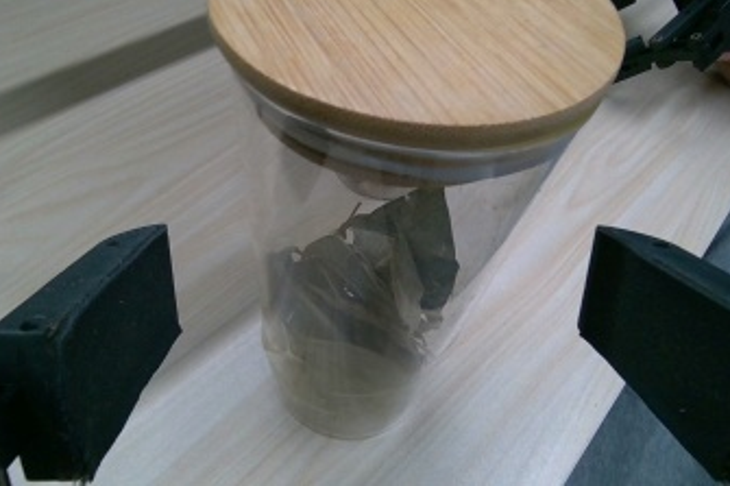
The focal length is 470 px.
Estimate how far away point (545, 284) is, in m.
0.233
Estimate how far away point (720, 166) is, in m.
0.292
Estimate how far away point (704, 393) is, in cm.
6.9
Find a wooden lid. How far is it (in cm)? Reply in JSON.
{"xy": [423, 55], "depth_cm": 6.4}
